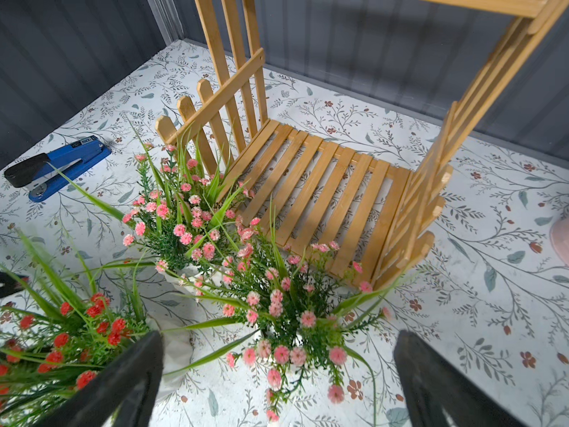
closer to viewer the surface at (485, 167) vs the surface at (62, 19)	the surface at (485, 167)
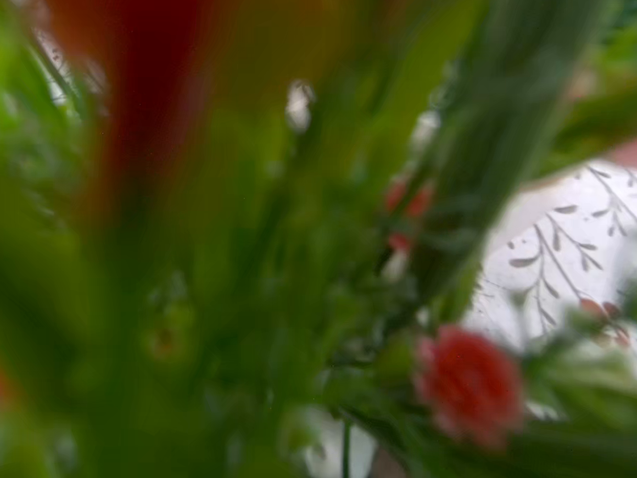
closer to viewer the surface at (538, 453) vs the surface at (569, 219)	the surface at (538, 453)
